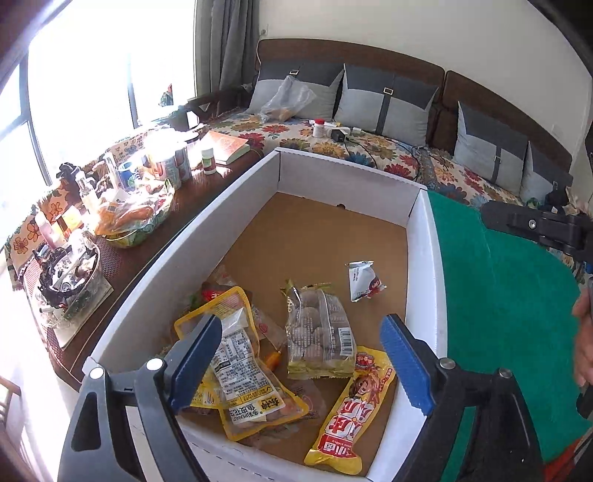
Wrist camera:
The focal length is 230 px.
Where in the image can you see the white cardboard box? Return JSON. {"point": [421, 237]}
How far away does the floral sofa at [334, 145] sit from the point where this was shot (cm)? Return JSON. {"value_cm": 90.8}
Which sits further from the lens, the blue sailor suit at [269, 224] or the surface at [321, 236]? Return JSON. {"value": null}
